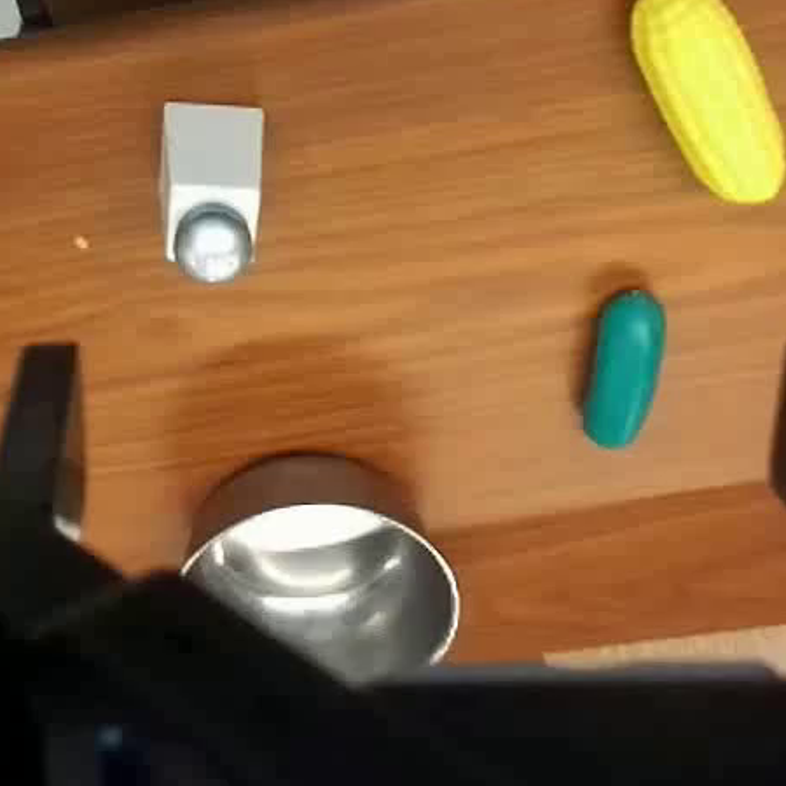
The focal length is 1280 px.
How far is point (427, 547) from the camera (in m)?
0.535
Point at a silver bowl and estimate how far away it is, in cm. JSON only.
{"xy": [311, 551], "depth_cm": 58.2}
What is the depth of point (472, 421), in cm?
53.5
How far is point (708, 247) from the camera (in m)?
0.488
